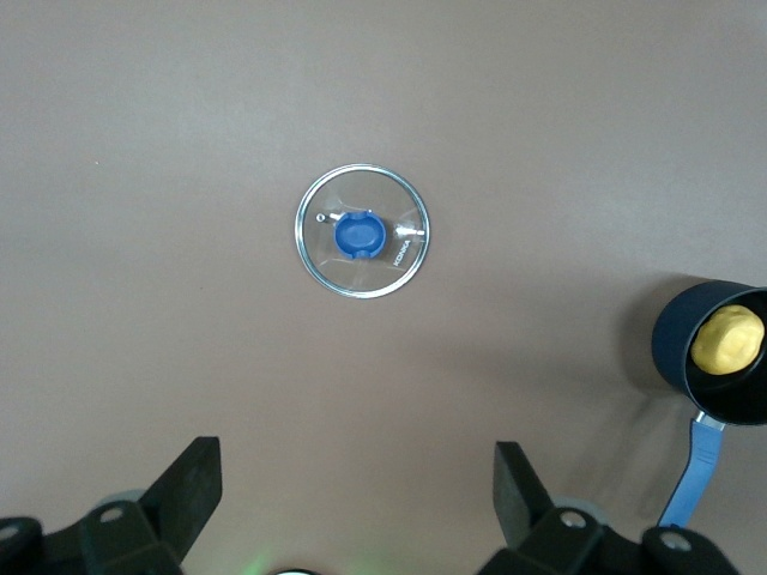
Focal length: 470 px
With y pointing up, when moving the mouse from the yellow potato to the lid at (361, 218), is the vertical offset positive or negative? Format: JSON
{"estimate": "positive"}
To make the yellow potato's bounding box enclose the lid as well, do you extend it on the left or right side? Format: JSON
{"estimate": "left"}
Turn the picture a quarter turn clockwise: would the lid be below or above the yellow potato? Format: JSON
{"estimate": "above"}
